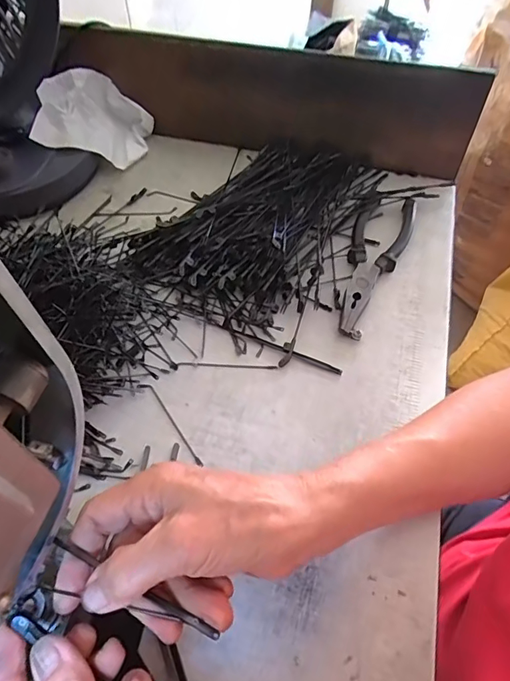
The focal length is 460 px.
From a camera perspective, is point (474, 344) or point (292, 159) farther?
point (474, 344)

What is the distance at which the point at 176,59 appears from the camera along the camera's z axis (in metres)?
0.511

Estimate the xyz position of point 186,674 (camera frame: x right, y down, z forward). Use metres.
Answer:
(-0.039, 0.188, 0.260)

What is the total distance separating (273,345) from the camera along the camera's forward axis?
0.390 meters

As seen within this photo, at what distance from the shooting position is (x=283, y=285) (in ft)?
1.383

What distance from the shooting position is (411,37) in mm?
1536

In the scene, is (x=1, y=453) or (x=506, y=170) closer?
(x=1, y=453)

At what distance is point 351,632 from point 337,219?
34.4cm

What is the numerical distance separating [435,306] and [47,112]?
1.465 ft

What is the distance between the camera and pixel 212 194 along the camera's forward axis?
49.6 centimetres

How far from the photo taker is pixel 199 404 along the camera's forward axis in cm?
36.2

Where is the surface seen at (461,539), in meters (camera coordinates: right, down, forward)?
(0.172, 0.166, 0.383)

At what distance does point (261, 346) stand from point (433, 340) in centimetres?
14.7

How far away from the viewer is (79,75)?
0.509m

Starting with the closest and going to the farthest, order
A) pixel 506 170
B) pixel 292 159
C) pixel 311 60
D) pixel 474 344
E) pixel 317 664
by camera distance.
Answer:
pixel 317 664 → pixel 311 60 → pixel 292 159 → pixel 506 170 → pixel 474 344

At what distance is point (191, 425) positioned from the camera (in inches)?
13.84

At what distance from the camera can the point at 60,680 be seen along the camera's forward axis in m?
0.202

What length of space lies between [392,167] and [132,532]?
473 mm

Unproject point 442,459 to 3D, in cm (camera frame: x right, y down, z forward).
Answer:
(10.7, 6.8, 26.3)

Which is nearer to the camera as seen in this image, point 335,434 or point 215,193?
point 335,434

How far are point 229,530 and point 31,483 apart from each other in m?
0.091

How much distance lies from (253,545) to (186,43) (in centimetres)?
50.1

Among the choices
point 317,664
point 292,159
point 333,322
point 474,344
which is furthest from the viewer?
point 474,344
